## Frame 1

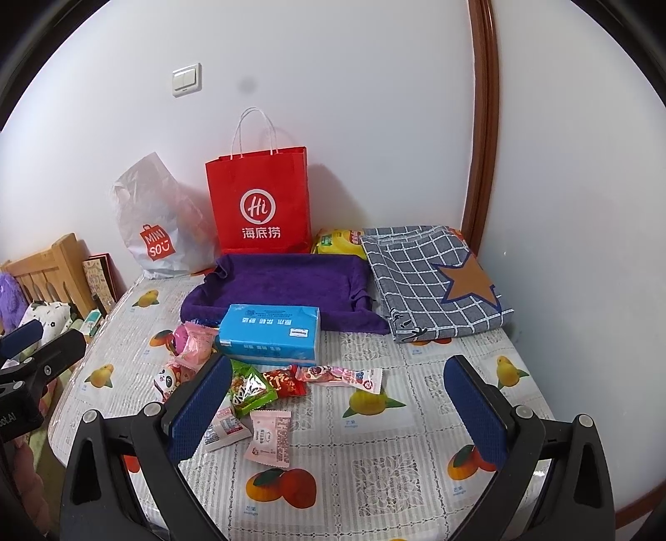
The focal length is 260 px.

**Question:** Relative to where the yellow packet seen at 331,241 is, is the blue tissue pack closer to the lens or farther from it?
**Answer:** Closer.

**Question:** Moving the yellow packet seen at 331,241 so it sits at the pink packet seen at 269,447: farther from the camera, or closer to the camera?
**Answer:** Closer.

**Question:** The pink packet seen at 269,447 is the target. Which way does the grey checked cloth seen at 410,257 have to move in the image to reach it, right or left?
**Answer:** Left.

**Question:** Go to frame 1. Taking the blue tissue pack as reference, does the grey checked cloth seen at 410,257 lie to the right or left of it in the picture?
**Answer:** Right.

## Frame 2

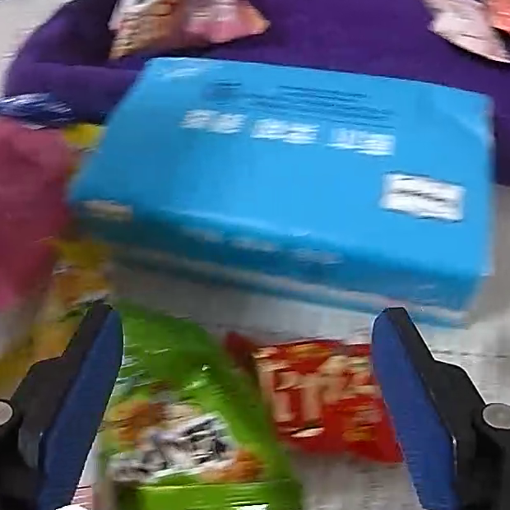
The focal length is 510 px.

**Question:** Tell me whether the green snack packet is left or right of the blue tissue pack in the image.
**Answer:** Left.

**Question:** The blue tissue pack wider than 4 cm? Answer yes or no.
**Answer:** Yes.

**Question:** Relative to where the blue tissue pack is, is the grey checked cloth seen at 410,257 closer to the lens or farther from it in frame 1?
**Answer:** Farther.

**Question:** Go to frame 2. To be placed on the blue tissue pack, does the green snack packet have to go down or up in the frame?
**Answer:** Up.

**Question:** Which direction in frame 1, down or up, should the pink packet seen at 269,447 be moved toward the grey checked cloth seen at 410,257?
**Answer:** Up.

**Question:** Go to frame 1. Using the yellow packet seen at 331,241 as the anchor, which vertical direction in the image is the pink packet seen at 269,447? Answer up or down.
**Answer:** Down.

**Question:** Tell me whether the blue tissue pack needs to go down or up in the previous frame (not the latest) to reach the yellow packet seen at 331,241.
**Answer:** Up.

